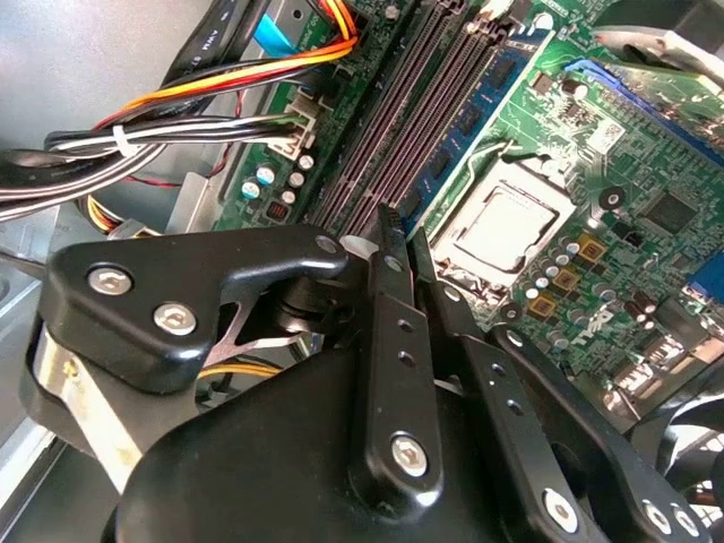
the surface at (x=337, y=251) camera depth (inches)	4.6
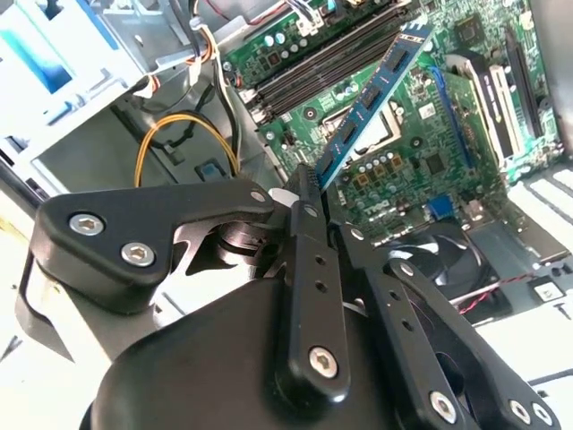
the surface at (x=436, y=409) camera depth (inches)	2.5
